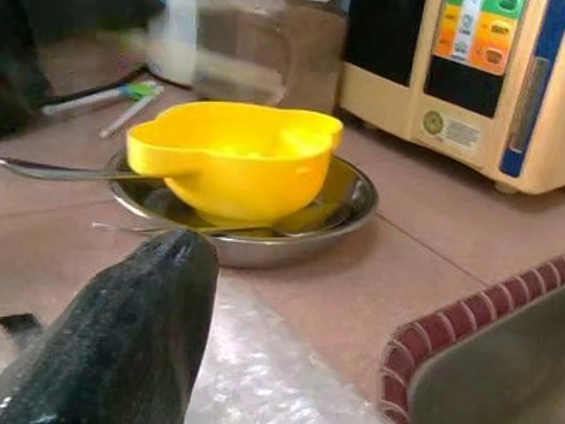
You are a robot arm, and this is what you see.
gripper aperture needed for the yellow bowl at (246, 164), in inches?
4.3 in
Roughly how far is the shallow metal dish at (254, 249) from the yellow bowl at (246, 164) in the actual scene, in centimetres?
4.5 cm
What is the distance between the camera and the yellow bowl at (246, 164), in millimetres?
301 mm
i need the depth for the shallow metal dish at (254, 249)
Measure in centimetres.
30.2 cm
